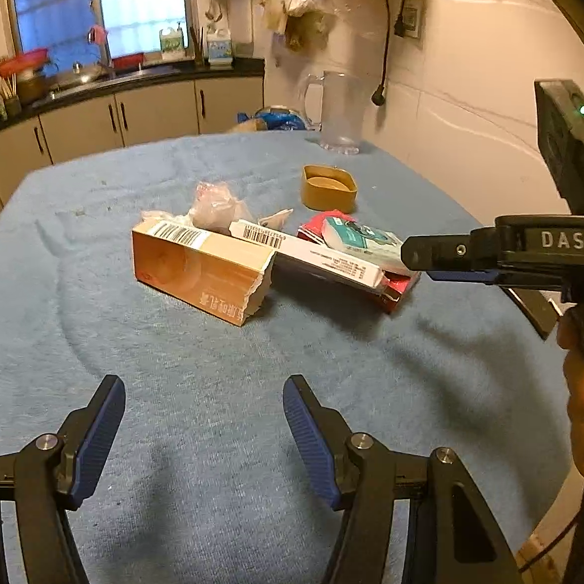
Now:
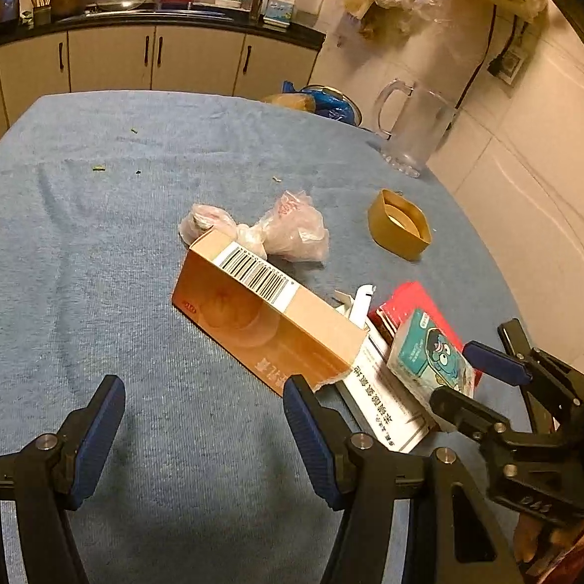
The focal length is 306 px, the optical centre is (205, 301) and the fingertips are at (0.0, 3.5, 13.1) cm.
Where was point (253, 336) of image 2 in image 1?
[189, 278]
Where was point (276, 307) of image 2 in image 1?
[193, 247]
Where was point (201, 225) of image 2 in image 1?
[144, 220]
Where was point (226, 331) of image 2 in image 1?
[173, 283]
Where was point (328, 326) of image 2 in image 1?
[239, 251]
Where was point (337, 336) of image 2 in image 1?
[248, 255]
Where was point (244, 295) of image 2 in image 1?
[172, 248]
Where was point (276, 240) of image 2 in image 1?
[202, 217]
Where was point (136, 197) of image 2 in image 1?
[109, 224]
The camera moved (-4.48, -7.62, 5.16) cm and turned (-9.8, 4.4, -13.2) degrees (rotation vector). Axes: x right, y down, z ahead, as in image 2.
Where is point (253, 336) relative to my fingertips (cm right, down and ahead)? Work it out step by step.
In image 1: (189, 278)
Lens distortion: small
Corrected for the turn = (189, 278) rotated by (9.8, -4.4, 13.2) degrees = (177, 218)
Disparity in y = 218 - 336 = -118 px
Pixels from centre = 218 - 301 = -83 px
Depth = (focal length × move down - pixels from centre × move ahead) / disparity = (306 × (-7.62) - (-83) × 5.16) / (-118) = (-2331.72 - (-428.28)) / (-118) = -1903.44 / (-118) = 16.1 cm
Right of the camera = (x - centre x) × depth / focal length = (253 - 205) × 16.1 / 306 = 2.5 cm
Down from the camera = (y - centre y) × depth / focal length = (336 - 301) × 16.1 / 306 = 1.8 cm
Offset = (right, down, depth) - fingertips = (2.5, 1.8, 16.1) - (0.0, 3.5, 13.1) = (2.5, -1.7, 3.0) cm
Between the fingers? no
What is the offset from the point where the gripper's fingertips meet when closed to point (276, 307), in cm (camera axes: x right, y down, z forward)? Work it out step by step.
In image 1: (193, 247)
Lens distortion: small
Corrected for the turn = (193, 247) rotated by (9.8, -4.4, 13.2) degrees = (188, 187)
Disparity in y = 187 - 307 = -120 px
Pixels from centre = 187 - 301 = -114 px
Depth = (focal length × move down - pixels from centre × move ahead) / disparity = (306 × (-7.62) - (-114) × 5.16) / (-120) = (-2331.72 - (-588.24)) / (-120) = -1743.48 / (-120) = 14.5 cm
Right of the camera = (x - centre x) × depth / focal length = (276 - 205) × 14.5 / 306 = 3.4 cm
Down from the camera = (y - centre y) × depth / focal length = (307 - 301) × 14.5 / 306 = 0.3 cm
Offset = (right, down, depth) - fingertips = (3.4, 0.3, 14.5) - (0.0, 3.5, 13.1) = (3.4, -3.2, 1.4) cm
Between the fingers? no
